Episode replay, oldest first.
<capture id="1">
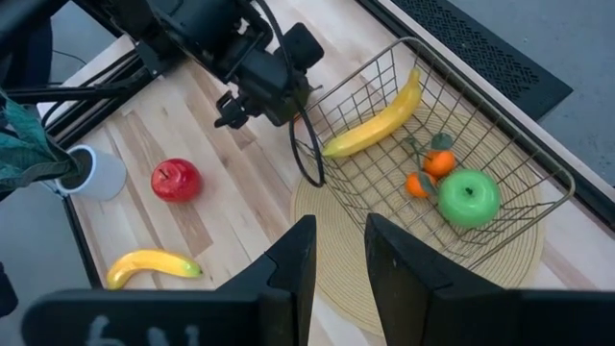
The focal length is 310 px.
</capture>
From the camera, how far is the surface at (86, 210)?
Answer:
646 mm
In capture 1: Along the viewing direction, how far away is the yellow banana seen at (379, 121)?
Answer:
494 mm
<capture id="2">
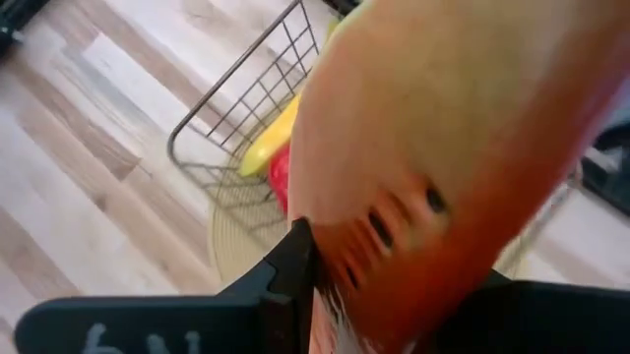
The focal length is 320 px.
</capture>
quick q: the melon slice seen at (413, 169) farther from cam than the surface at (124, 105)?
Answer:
Nope
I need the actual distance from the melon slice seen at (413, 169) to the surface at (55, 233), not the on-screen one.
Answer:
506 mm
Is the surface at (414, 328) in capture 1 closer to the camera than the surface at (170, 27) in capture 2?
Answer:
Yep
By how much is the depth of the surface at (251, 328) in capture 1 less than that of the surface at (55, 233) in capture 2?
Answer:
375 mm
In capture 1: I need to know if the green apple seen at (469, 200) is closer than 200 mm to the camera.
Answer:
Nope
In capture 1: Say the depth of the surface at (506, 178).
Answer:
463 mm
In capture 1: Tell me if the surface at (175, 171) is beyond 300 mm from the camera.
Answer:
Yep
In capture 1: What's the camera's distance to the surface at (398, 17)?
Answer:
575 mm
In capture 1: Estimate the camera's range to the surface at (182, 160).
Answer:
560 mm
